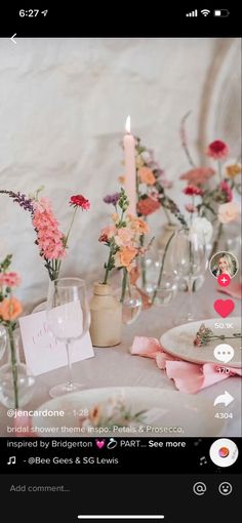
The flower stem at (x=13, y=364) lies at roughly 1.7 meters from the camera.
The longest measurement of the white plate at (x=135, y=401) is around 0.3 meters.
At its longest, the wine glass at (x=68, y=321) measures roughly 0.2 meters.
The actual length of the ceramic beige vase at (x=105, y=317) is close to 0.1 meters.
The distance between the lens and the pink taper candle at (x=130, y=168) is 2.1 meters.
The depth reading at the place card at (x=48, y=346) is 1.9 meters.
